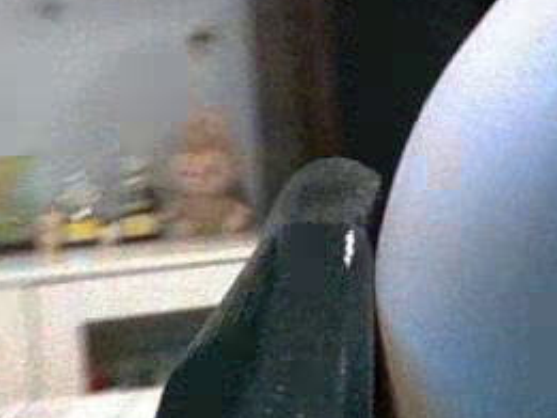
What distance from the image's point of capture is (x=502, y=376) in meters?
0.063

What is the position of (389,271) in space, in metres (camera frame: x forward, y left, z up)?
(0.068, -0.009, -0.005)

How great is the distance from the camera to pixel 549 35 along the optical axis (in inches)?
2.27

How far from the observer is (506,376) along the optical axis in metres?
0.063

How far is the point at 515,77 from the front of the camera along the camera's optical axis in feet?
0.193

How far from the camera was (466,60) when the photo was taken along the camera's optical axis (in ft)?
0.210

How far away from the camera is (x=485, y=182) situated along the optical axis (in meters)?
0.060

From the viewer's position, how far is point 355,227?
0.072 metres

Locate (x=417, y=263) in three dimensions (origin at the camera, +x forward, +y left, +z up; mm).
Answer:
(65, -10, -4)

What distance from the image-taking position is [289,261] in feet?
0.228

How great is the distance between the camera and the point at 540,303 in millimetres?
60

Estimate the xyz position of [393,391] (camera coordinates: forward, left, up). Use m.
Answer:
(0.068, -0.009, -0.014)
